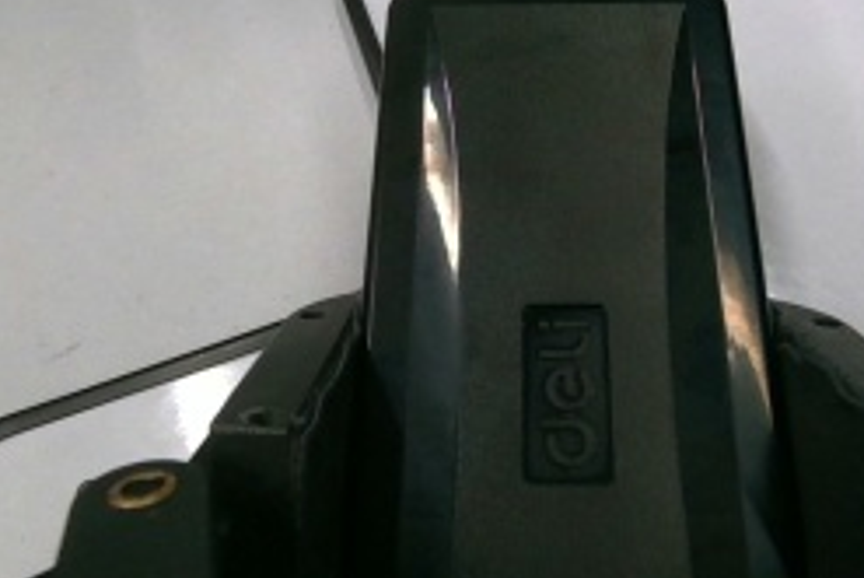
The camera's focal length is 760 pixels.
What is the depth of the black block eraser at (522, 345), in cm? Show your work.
Actual size ~ 4.1 cm
Edges: (369, 345), (764, 345)
Size in pixels = 764 - 369 = 395 px
Depth = focal length * actual size / size in pixels = 760 * 4.1 / 395 = 7.9 cm
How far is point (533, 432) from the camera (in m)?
0.07
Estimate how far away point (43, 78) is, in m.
0.15
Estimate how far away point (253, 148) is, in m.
0.14
